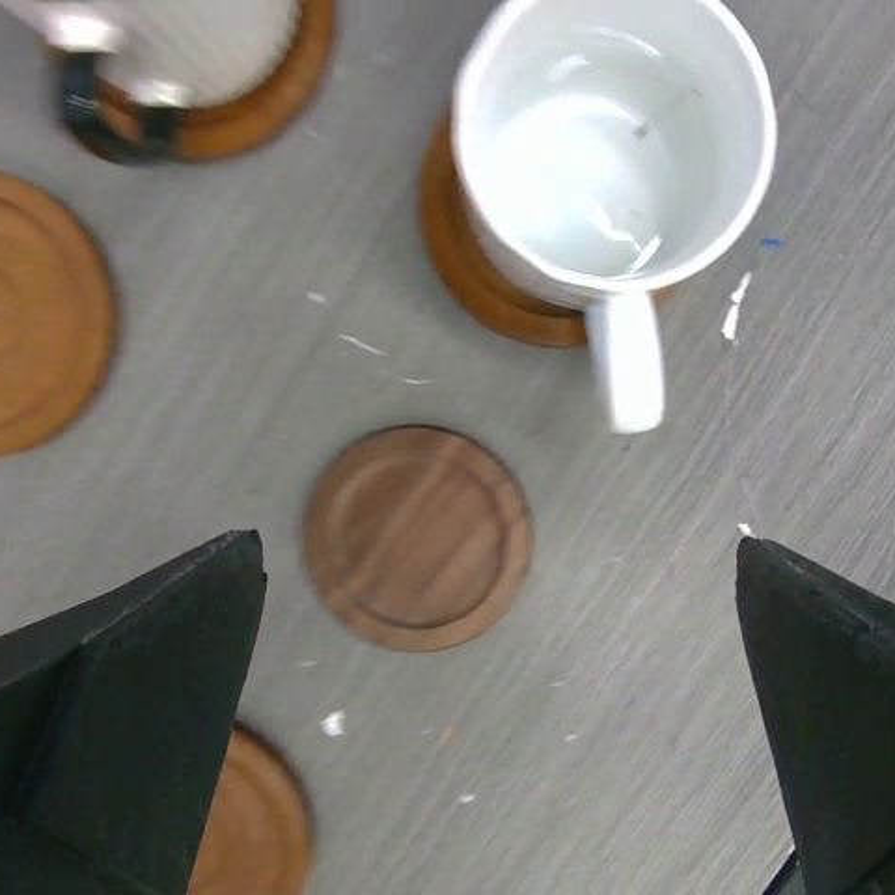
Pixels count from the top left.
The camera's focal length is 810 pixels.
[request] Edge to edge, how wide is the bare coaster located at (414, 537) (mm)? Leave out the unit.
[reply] 90
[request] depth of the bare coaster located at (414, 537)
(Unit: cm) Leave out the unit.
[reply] 31.7
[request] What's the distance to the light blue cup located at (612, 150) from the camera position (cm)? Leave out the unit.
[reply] 29.7
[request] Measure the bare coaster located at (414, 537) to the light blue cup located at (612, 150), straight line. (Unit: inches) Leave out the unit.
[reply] 6.5
